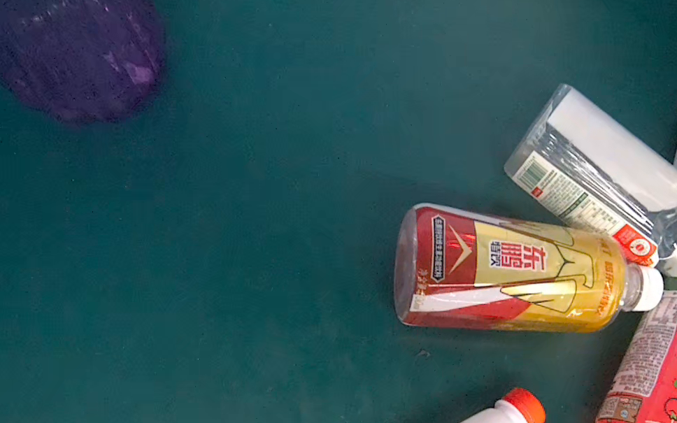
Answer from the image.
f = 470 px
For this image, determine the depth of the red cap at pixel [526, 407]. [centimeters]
27.3 centimeters
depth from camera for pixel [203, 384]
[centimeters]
30.2 centimeters
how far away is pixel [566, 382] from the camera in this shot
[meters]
0.309 meters
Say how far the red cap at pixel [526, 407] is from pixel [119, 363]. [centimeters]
25.8 centimeters
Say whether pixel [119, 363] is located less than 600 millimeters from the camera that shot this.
yes
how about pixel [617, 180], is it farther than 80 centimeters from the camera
no
